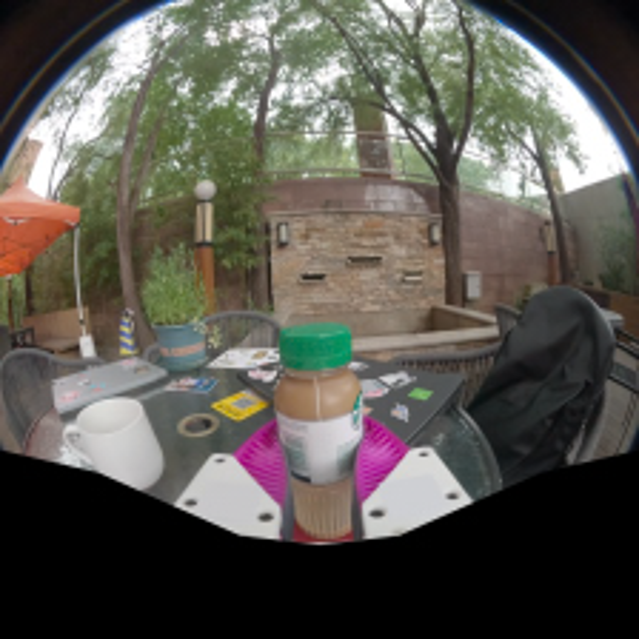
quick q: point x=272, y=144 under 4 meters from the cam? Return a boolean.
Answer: True
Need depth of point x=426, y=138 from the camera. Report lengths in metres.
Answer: 2.85
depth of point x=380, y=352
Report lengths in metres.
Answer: 1.57
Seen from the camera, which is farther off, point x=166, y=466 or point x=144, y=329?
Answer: point x=144, y=329
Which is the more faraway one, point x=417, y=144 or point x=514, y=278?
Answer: point x=514, y=278
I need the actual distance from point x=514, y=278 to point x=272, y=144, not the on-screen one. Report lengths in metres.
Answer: 4.60
